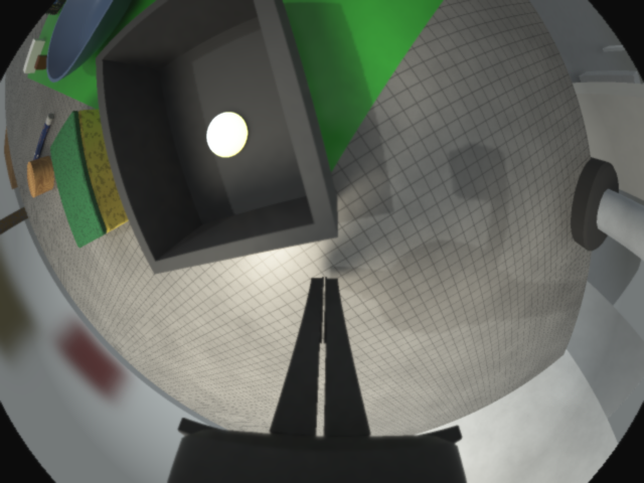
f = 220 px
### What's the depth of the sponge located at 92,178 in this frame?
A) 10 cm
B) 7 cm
A) 10 cm

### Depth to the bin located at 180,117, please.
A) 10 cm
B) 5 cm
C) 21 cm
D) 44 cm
A) 10 cm

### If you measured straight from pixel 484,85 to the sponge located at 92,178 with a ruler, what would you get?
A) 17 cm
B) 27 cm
B) 27 cm

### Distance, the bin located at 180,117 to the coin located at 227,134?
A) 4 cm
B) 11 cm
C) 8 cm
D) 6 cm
A) 4 cm

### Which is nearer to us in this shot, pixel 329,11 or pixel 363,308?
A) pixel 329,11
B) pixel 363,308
A) pixel 329,11

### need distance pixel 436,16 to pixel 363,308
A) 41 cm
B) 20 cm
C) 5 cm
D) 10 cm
B) 20 cm

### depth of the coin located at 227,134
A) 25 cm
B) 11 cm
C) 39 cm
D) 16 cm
B) 11 cm

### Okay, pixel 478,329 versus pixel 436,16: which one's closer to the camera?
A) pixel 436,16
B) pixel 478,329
A) pixel 436,16

